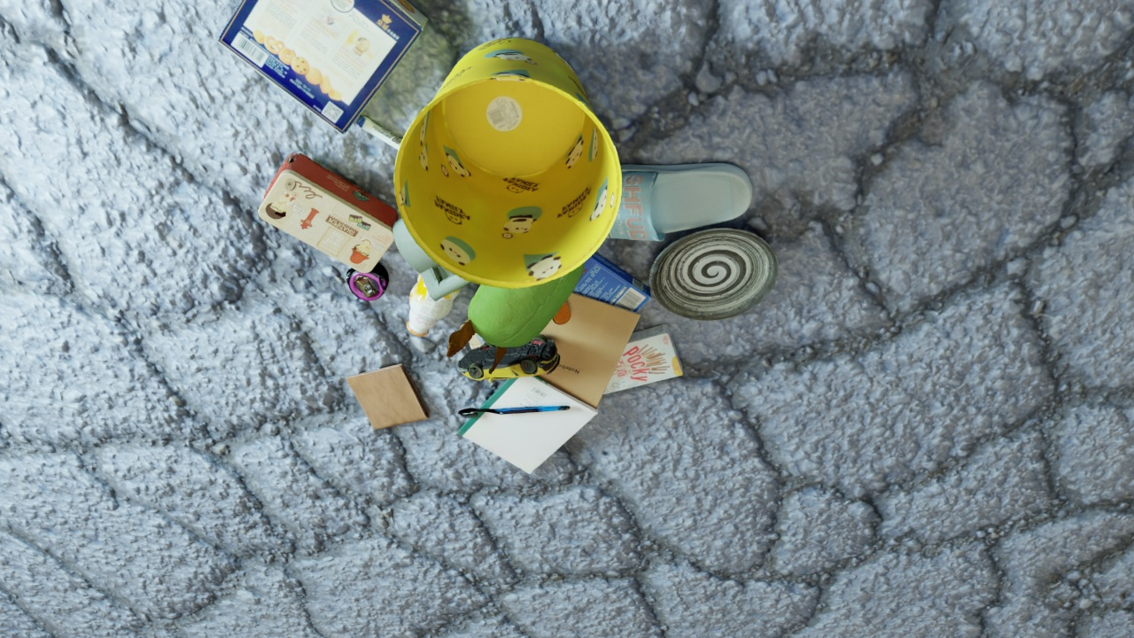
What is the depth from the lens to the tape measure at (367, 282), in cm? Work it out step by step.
Opposite edges: (345, 280), (389, 280)
Physical size across the line of sight: about 6.4 cm
Size in pixels = 389 - 345 = 44 px
Focal length: about 810 px
Distance from the camera = focal length * physical size / size in pixels = 810 * 6.4 / 44 = 117.8 cm
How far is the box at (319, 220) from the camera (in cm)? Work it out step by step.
Opposite edges: (271, 180), (389, 248)
Physical size across the line of sight: about 18.4 cm
Size in pixels = sqrt((389 - 271)^2 + (248 - 180)^2) = 136 px
Distance from the camera = focal length * physical size / size in pixels = 810 * 18.4 / 136 = 109.6 cm
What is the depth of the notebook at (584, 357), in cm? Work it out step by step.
Opposite edges: (604, 302), (561, 390)
Physical size across the line of sight: about 14.7 cm
Size in pixels = sqrt((604 - 561)^2 + (390 - 302)^2) = 98 px
Distance from the camera = focal length * physical size / size in pixels = 810 * 14.7 / 98 = 121.5 cm
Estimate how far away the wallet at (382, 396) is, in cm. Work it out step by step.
Opposite edges: (347, 379), (427, 417)
Physical size across the line of sight: about 14.5 cm
Size in pixels = sqrt((427 - 347)^2 + (417 - 379)^2) = 89 px
Distance from the camera = focal length * physical size / size in pixels = 810 * 14.5 / 89 = 132.0 cm
